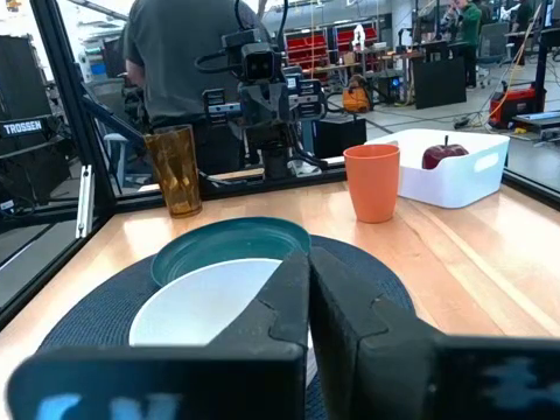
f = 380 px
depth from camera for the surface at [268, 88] 22.1 inches.
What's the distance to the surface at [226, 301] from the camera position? 13.7 inches.
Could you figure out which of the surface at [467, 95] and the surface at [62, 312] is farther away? The surface at [467, 95].
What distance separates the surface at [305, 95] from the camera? 23.9 inches.
